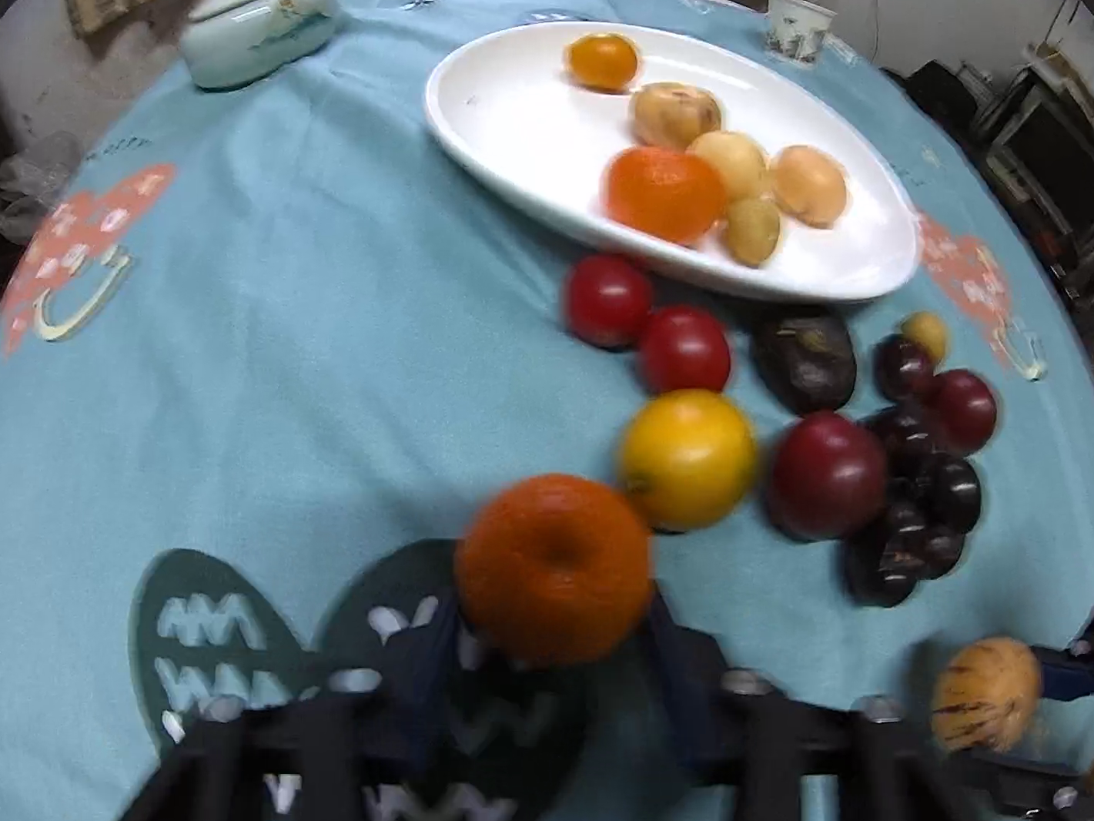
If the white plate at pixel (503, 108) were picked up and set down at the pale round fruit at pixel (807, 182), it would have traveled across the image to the right.
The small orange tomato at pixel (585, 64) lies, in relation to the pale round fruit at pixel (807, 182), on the left side of it in the image.
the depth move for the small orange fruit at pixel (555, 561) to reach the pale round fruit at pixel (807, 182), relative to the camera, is farther
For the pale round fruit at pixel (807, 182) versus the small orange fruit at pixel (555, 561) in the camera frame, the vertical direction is up.
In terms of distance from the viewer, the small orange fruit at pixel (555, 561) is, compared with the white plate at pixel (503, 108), closer.
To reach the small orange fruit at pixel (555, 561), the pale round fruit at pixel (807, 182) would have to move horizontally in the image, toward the left.
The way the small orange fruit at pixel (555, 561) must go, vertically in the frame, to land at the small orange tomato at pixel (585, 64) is up.
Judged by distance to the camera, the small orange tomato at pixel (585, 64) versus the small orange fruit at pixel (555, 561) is farther.
